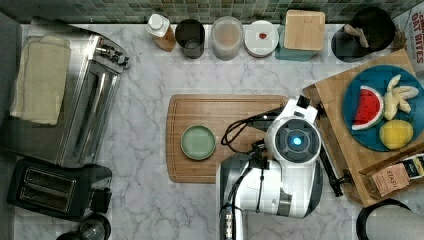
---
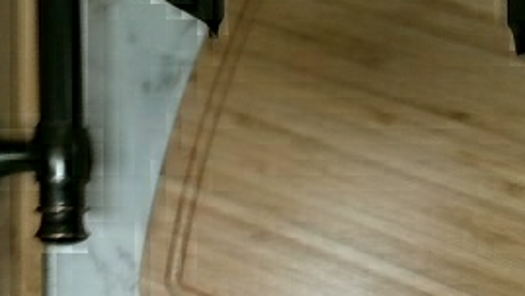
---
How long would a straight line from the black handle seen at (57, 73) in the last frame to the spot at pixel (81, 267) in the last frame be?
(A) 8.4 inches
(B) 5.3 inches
(B)

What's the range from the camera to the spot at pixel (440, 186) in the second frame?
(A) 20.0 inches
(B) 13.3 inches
(B)

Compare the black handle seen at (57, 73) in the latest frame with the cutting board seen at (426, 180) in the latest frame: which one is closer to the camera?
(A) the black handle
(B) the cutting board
(A)

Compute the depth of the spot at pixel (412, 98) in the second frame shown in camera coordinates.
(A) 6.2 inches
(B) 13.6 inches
(B)

